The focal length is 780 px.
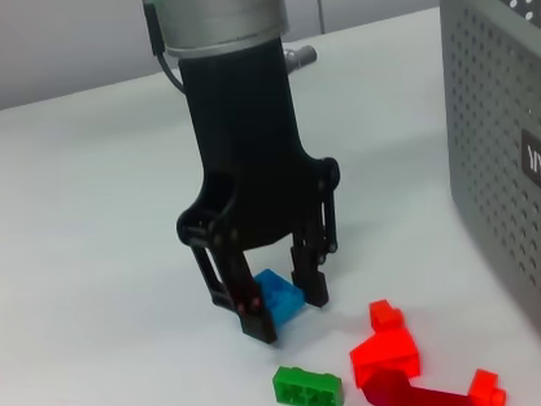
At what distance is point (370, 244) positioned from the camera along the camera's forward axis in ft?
1.551

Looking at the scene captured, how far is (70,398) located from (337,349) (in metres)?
0.140

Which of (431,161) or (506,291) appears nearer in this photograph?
(506,291)

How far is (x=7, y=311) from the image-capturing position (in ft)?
1.556

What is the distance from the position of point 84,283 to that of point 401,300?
19.5cm

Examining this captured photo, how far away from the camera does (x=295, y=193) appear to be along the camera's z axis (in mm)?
368

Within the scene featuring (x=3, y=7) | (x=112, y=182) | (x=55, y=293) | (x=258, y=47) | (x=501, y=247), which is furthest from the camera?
(x=3, y=7)

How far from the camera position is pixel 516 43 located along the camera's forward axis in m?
0.312

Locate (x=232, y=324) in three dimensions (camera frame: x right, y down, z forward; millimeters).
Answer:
(-21, 67, 433)

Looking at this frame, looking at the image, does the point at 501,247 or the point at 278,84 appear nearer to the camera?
the point at 278,84

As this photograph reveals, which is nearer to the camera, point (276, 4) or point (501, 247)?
point (276, 4)

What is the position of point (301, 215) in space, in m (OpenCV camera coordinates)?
(0.015, 0.006, 0.375)

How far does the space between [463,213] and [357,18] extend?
1.206ft

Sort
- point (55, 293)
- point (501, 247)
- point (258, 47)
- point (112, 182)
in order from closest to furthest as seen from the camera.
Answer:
point (258, 47)
point (501, 247)
point (55, 293)
point (112, 182)

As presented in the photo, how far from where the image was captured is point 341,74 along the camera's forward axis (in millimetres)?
675

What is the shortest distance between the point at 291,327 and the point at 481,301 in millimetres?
101

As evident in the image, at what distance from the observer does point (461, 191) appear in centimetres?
46.2

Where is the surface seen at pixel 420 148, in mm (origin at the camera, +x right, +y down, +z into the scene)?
(105, -38, 553)

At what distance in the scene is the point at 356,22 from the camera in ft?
2.567

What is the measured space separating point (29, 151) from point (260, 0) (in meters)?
0.382

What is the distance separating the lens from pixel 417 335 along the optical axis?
0.404 m

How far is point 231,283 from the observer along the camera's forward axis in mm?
374

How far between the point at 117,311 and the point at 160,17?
7.67 inches
